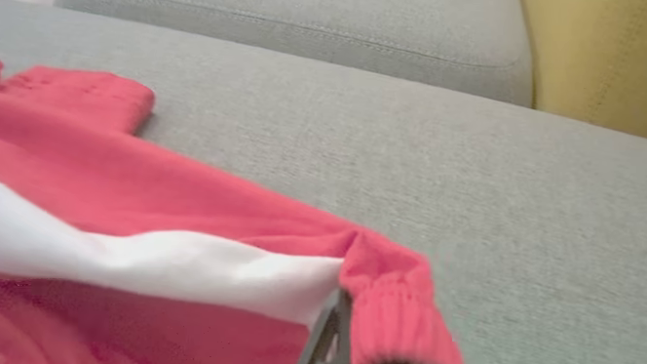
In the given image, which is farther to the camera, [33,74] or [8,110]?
[33,74]

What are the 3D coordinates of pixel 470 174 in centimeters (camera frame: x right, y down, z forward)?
(7.6, -0.4, 24.8)

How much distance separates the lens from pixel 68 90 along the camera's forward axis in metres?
0.238

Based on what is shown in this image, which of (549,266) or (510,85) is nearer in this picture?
(549,266)

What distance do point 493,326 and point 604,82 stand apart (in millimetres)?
371

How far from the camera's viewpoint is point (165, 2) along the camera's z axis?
0.548 metres

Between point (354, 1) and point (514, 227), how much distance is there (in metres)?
0.395

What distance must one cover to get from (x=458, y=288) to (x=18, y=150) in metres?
0.158

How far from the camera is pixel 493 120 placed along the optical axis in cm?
31.3

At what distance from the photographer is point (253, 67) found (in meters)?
0.330

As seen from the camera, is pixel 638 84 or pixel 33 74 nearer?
pixel 33 74

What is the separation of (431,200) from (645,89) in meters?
0.323

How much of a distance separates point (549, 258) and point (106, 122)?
20.3 cm

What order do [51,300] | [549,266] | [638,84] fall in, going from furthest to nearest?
[638,84] → [549,266] → [51,300]

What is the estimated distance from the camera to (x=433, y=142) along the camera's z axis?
0.270 metres

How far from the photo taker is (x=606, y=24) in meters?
0.442

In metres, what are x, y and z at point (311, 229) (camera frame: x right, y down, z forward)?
(-0.004, 0.015, 0.147)

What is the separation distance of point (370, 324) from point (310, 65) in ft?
0.942

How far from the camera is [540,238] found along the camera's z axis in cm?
21.2

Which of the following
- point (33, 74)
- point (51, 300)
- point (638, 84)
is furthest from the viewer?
point (638, 84)

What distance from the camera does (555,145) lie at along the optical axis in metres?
0.296

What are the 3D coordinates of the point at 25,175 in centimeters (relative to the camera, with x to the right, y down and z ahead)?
(-8.7, -0.1, 14.9)

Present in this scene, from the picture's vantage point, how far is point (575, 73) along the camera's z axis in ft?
1.579
